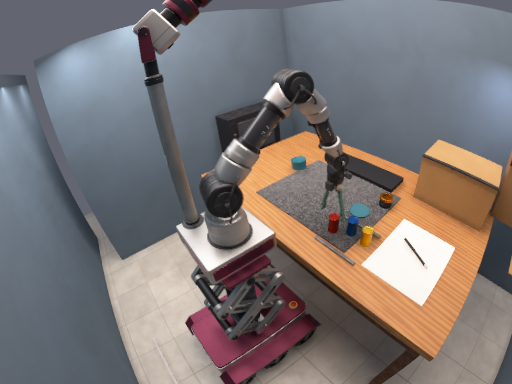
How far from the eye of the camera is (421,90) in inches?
52.72

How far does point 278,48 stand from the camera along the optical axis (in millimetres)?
2121

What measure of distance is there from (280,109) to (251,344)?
1.11 meters

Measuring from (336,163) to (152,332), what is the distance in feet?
5.24

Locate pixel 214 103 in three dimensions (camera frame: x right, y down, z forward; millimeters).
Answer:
(-353, -753, 2006)

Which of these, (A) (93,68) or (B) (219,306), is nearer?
(B) (219,306)

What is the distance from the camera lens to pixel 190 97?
1.86 metres

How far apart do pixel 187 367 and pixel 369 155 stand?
6.071 feet

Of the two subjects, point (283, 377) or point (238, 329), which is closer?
point (238, 329)

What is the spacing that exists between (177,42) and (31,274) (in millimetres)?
1763

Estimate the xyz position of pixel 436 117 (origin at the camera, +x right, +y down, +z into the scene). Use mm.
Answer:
(1230, -508, 1332)

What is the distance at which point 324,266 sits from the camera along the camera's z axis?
0.92 meters

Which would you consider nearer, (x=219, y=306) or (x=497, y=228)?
(x=219, y=306)

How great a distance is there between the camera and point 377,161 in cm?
153.0

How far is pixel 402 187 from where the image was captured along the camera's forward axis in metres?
1.26

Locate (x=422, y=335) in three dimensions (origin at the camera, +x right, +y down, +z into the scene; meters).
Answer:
(0.552, 0.476, 0.598)

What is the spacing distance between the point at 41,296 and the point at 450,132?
2.45 m

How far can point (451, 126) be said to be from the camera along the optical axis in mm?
1261

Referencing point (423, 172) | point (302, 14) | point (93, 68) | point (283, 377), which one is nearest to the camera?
point (423, 172)

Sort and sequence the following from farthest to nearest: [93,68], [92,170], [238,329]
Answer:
[92,170], [93,68], [238,329]

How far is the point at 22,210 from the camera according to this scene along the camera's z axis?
0.86m

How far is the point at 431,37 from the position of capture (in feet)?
3.56

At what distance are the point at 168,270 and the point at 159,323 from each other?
501 mm
